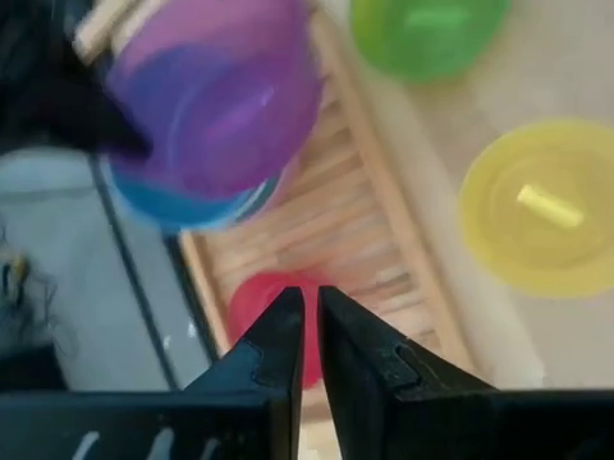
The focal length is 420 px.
Which sits in front relative to the camera, pixel [514, 267] or pixel [376, 245]? Reply in plain English.
Comparing pixel [514, 267] and pixel [376, 245], the smaller distance from the camera belongs to pixel [514, 267].
I'd like the distance from the camera to pixel [278, 74]. No need to be exact. Reply in plain English.
From the look of it, pixel [278, 74] is 21 centimetres from the camera.
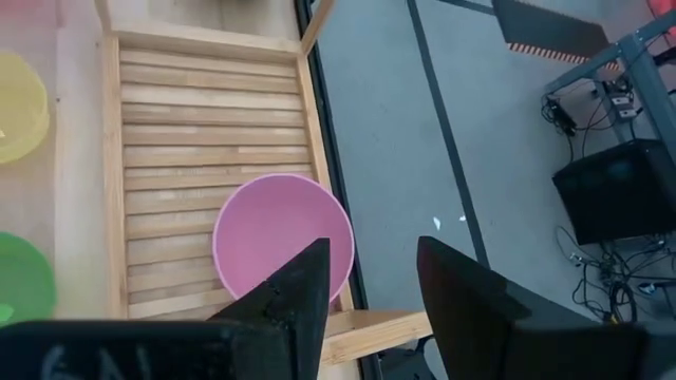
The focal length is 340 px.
Which sits in front relative to the camera, pixel [580, 245] or pixel [571, 19]? Reply in plain English.
Comparing pixel [580, 245] and pixel [571, 19], the smaller distance from the camera belongs to pixel [580, 245].
I'd like the distance from the camera to pixel [100, 228]. No need to be exact. Reply in plain English.
From the look of it, pixel [100, 228] is 35 centimetres from the camera.
